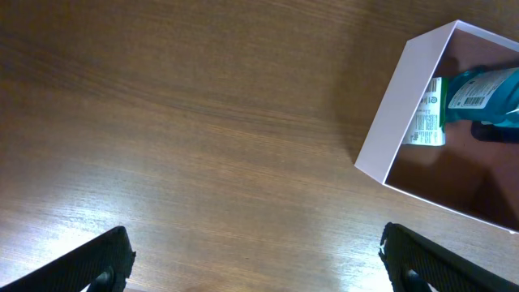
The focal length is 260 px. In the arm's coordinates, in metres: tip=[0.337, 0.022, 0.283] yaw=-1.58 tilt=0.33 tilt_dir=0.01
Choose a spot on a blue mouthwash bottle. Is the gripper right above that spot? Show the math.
Blue mouthwash bottle: pixel (483, 92)
Spot straight below the gripper: (261, 144)
Offset right in the picture: about 0.250 m
Offset up in the picture: about 0.071 m
Picture right, in the arm's axes = (cos(yaw), sin(yaw)) = (cos(-1.58), sin(-1.58)) = (-0.009, -1.000)
Picture up, in the arm's axes = (-sin(yaw), cos(yaw)) = (1.000, -0.009)
Move = offset right * picture right + offset up * picture up = 0.250 * (-0.009, -1.000) + 0.071 * (1.000, -0.009) = (0.069, -0.251) m
New position = tip + move = (0.337, 0.022) + (0.069, -0.251) = (0.406, -0.229) m
Length of the move = sqrt(0.069^2 + (-0.251)^2) = 0.260 m
Lined up (within 0.02 m)? 0.260 >= 0.02, so no
